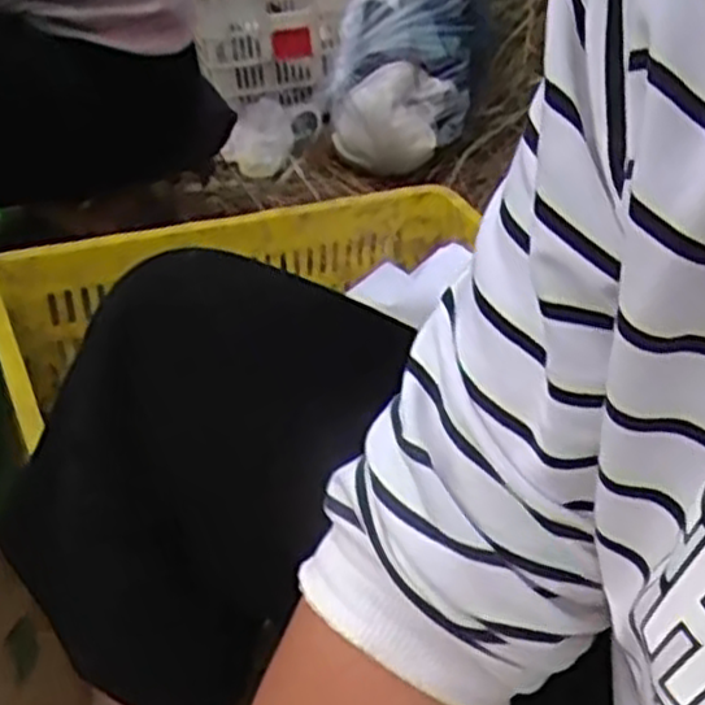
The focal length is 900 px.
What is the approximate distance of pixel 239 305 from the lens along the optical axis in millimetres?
501

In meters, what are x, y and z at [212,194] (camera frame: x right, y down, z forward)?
(-0.229, -0.259, 1.505)

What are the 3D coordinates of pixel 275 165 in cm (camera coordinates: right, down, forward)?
(-13.8, -33.8, 166.3)

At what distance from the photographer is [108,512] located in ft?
1.548

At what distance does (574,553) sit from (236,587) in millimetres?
274

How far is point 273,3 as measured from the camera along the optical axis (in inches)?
69.25

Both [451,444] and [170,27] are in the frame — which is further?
[170,27]

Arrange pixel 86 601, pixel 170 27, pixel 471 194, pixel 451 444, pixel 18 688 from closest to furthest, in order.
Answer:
pixel 451 444 < pixel 86 601 < pixel 18 688 < pixel 170 27 < pixel 471 194

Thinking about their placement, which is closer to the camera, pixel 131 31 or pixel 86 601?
pixel 86 601

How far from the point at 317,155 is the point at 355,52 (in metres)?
0.185

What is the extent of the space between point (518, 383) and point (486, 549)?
0.187 ft

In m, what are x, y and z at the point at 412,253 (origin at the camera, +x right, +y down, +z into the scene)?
(0.071, -0.116, 1.069)

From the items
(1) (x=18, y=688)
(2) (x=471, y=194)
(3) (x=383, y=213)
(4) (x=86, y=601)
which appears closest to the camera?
(4) (x=86, y=601)

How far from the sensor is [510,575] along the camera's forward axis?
289 millimetres

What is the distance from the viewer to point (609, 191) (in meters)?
0.227

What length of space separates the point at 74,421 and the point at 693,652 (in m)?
0.352

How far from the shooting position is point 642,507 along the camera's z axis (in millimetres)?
259

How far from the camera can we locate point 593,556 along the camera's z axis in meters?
0.287

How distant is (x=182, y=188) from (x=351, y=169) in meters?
0.342

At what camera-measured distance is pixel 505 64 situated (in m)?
1.576

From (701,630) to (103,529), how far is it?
1.087 ft

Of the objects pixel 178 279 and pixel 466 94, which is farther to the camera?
pixel 466 94

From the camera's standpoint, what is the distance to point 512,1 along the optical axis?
1691 millimetres
